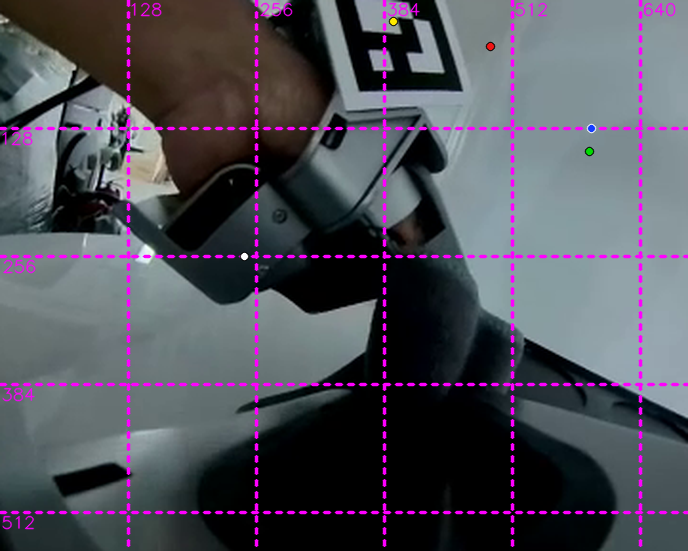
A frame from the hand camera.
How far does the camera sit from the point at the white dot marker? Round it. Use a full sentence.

The range from the camera to the point at the white dot marker is 13 cm.

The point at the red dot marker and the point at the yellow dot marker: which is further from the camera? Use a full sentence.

Comparing the point at the yellow dot marker and the point at the red dot marker, the more distant object is the point at the red dot marker.

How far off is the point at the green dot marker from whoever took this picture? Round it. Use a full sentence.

Looking through the camera, the point at the green dot marker is about 27 cm away.

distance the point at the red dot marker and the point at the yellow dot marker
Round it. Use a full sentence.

As the crow flies, the point at the red dot marker to the point at the yellow dot marker is 61 cm.

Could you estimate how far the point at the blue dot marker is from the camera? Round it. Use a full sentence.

The point at the blue dot marker appears at a camera distance of 27 cm.

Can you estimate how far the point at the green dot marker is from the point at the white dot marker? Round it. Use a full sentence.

The estimated distance from the point at the green dot marker to the point at the white dot marker is 42 cm.

